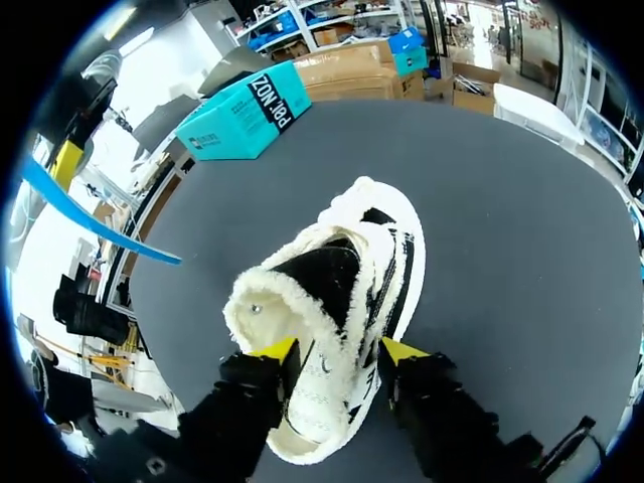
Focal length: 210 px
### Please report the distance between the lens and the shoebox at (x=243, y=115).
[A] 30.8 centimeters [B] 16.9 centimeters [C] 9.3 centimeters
[A] 30.8 centimeters

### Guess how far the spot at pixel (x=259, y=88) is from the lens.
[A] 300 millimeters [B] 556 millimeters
[A] 300 millimeters

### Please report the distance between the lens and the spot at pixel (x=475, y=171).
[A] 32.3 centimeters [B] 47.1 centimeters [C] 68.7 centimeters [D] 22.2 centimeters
[D] 22.2 centimeters

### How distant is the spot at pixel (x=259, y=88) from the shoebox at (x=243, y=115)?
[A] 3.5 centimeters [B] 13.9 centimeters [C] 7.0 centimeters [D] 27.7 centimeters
[C] 7.0 centimeters

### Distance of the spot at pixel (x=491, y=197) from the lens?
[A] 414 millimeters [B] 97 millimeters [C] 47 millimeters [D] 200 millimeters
[D] 200 millimeters

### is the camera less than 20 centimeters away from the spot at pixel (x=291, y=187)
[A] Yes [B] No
[B] No

